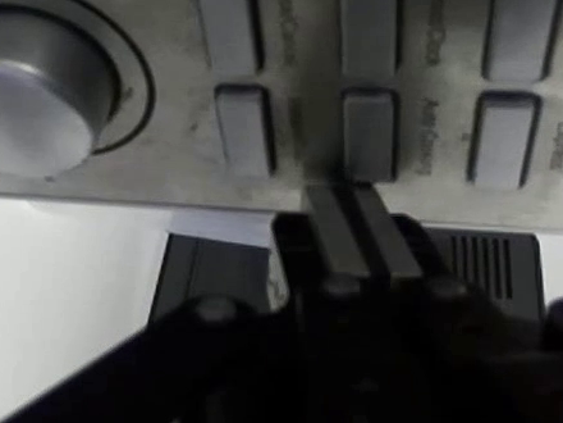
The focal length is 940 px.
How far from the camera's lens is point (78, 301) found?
1.367 ft

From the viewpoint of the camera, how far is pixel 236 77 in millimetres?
151

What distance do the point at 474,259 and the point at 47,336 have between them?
26.9cm

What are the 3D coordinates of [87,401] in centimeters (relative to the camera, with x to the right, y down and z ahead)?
(-2.2, 2.1, 10.6)

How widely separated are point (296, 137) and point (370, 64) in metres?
0.023

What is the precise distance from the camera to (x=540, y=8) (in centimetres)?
13.1

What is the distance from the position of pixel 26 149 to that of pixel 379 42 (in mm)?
62

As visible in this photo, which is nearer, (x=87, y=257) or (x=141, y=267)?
(x=87, y=257)

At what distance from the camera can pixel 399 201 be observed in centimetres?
17.0

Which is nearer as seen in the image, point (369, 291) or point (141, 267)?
point (369, 291)

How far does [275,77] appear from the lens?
14.9 cm

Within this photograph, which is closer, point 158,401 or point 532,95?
point 158,401

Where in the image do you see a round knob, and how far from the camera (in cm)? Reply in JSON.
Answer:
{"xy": [26, 94], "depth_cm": 14.6}

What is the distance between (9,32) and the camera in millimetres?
144

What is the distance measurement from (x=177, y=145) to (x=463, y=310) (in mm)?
63

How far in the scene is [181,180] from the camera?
0.571ft

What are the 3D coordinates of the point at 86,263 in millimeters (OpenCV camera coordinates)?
(-89, 24, 422)

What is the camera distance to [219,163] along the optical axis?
0.168 meters
